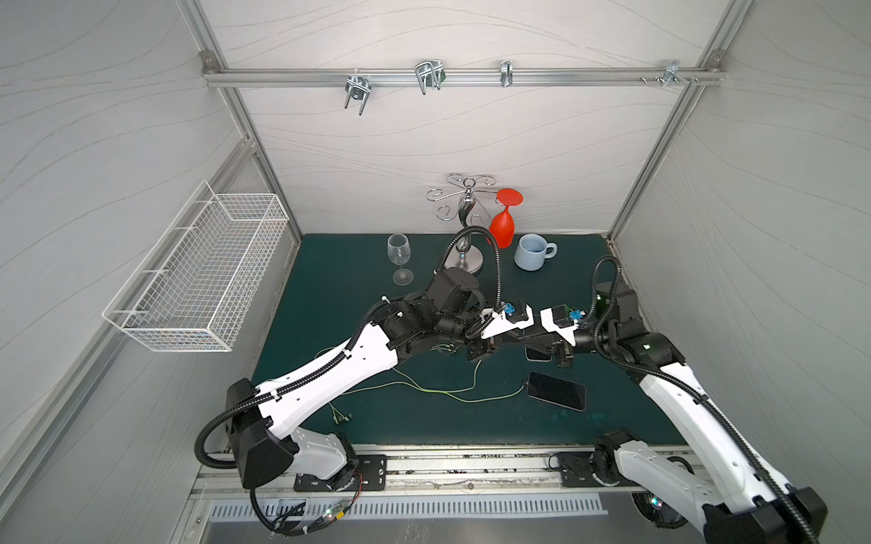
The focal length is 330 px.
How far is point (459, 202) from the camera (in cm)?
96.7
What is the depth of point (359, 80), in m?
0.794
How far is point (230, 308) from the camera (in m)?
0.608
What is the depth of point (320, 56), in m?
0.811
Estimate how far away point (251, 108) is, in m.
0.905
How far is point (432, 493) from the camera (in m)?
0.733
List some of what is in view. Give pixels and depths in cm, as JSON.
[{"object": "black phone purple frame", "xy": [543, 386], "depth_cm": 87.5}, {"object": "metal hook", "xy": [358, 87], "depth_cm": 81.7}, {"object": "white vent strip", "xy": [218, 507], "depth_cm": 71.3}, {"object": "metal hook wire loop", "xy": [428, 74], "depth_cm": 78.7}, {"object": "metal hook", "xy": [672, 71], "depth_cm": 78.0}, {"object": "aluminium top rail", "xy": [216, 77], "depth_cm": 78.9}]
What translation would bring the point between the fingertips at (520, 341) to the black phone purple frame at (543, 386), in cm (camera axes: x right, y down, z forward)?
11.3, 16.9, 23.0
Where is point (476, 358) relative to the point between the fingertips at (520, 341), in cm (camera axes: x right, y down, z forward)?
-9.0, 1.7, -5.9
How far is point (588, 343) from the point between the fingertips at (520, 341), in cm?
12.3
